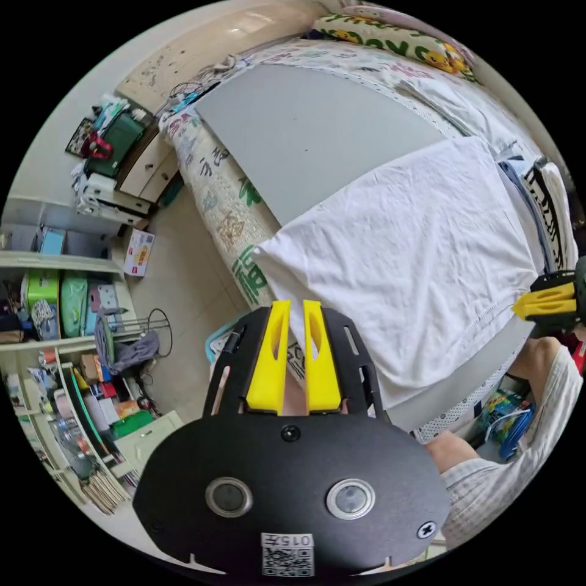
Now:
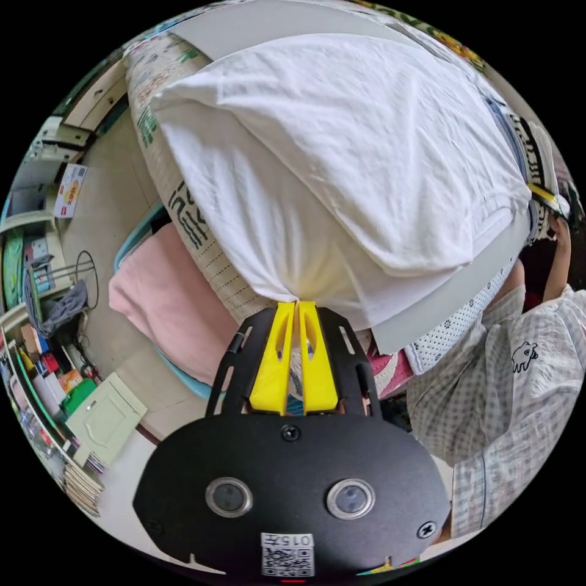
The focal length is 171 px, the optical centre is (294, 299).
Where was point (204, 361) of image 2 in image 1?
hidden
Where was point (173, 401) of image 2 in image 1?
hidden
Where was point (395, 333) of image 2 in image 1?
[403, 422]
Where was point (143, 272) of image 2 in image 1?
hidden
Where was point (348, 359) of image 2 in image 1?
on the gripper
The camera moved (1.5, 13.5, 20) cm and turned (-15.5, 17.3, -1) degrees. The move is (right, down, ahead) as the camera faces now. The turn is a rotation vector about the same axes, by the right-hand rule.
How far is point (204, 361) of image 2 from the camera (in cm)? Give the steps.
In image 1: hidden, so can't triangulate
Depth ≈ 36.0 cm
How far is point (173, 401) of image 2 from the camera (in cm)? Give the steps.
In image 1: hidden, so can't triangulate
Depth ≈ 98.7 cm
